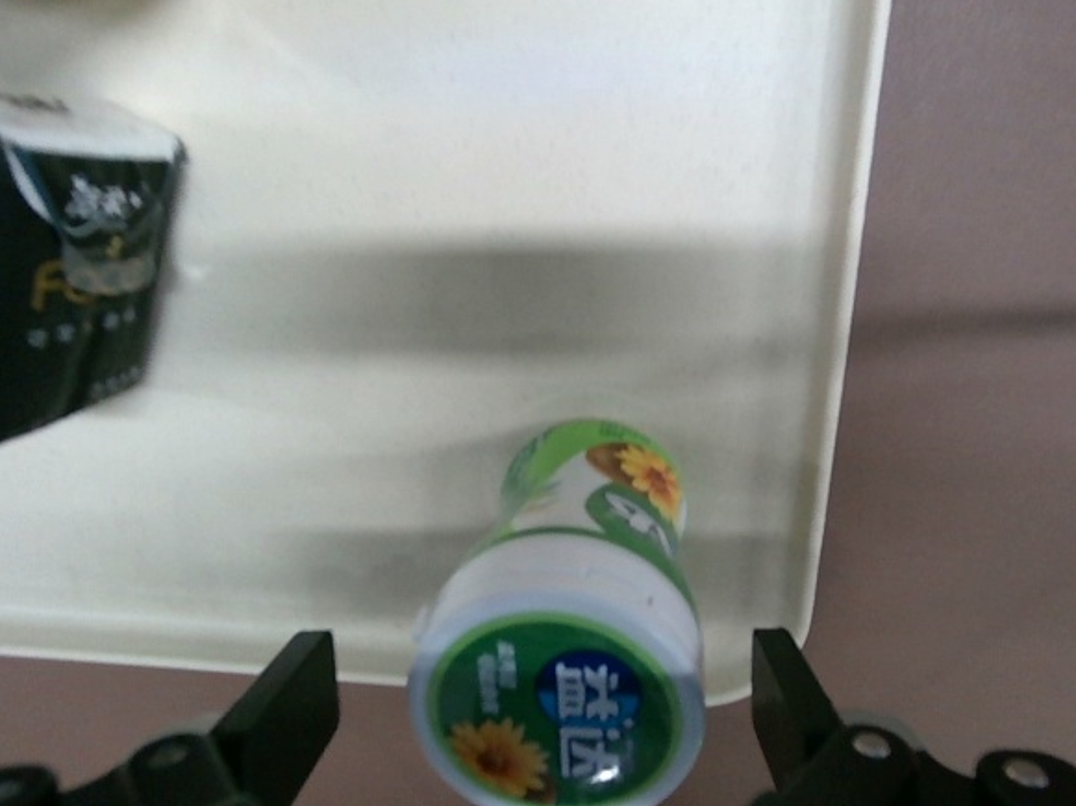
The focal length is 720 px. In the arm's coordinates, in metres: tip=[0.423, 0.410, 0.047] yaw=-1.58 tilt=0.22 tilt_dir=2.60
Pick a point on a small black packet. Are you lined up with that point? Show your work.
Small black packet: pixel (76, 262)
Where the gripper would land: (550, 637)
Gap right in the image ~ -0.106 m
Gap up in the image ~ 0.080 m
Image right, in the arm's axes = (cos(yaw), sin(yaw)) = (cos(-1.58), sin(-1.58)) = (-0.009, -1.000)
Image up, in the arm's axes = (-sin(yaw), cos(yaw)) = (1.000, -0.009)
Move = gap right * image right + gap up * image up = -0.106 * (-0.009, -1.000) + 0.080 * (1.000, -0.009) = (0.081, 0.105) m
Target = tip + move = (0.423, 0.410) + (0.081, 0.105) = (0.504, 0.515) m
Length of the move = sqrt(0.081**2 + 0.105**2) = 0.133 m
Lined up (within 0.02 m)? 0.133 >= 0.02, so no
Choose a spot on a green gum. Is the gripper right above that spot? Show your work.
Green gum: pixel (560, 671)
Where the gripper would land: (550, 637)
Gap right in the image ~ 0.007 m
Gap up in the image ~ 0.015 m (measured parallel to the ground, though from here the point appears below the landing spot)
Image right, in the arm's axes = (cos(yaw), sin(yaw)) = (cos(-1.58), sin(-1.58)) = (-0.009, -1.000)
Image up, in the arm's axes = (-sin(yaw), cos(yaw)) = (1.000, -0.009)
Move = gap right * image right + gap up * image up = 0.007 * (-0.009, -1.000) + 0.015 * (1.000, -0.009) = (0.015, -0.007) m
Target = tip + move = (0.423, 0.410) + (0.015, -0.007) = (0.438, 0.403) m
Length of the move = sqrt(0.015**2 + (-0.007)**2) = 0.017 m
Lined up (within 0.02 m)? 0.017 < 0.02, so yes
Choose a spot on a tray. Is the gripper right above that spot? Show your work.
Tray: pixel (458, 169)
Where the gripper would land: (550, 637)
Gap right in the image ~ -0.029 m
Gap up in the image ~ 0.097 m
Image right, in the arm's axes = (cos(yaw), sin(yaw)) = (cos(-1.58), sin(-1.58)) = (-0.009, -1.000)
Image up, in the arm's axes = (-sin(yaw), cos(yaw)) = (1.000, -0.009)
Move = gap right * image right + gap up * image up = -0.029 * (-0.009, -1.000) + 0.097 * (1.000, -0.009) = (0.097, 0.028) m
Target = tip + move = (0.423, 0.410) + (0.097, 0.028) = (0.520, 0.438) m
Length of the move = sqrt(0.097**2 + 0.028**2) = 0.101 m
Lined up (within 0.02 m)? 0.101 >= 0.02, so no
